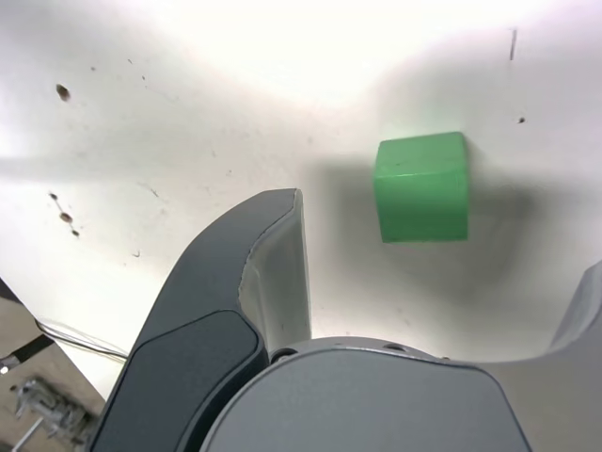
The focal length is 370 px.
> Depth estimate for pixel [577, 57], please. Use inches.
6.0 in
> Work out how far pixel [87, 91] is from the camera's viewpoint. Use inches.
8.9 in
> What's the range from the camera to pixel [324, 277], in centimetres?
26.6 cm
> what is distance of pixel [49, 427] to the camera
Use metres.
2.868 m
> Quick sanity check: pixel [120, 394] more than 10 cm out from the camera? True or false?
false
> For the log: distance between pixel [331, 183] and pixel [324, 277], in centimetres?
7.8 cm
